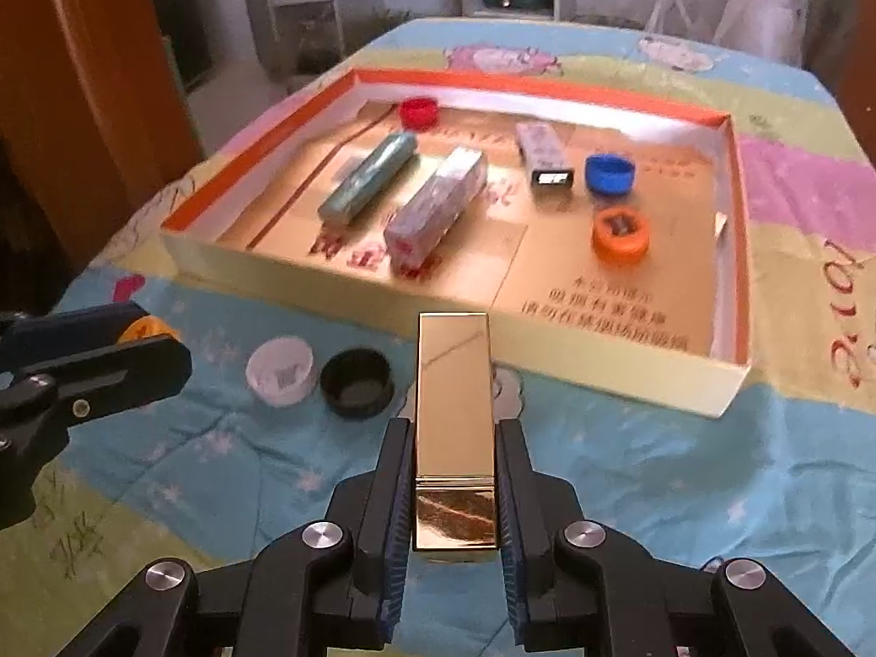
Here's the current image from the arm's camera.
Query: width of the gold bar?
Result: 0.7 inches or so.
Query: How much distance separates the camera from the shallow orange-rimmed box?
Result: I'd say 7.3 inches.
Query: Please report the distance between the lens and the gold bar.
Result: It's roughly 4.5 inches from the lens.
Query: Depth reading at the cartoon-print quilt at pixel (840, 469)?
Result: About 6.5 inches.
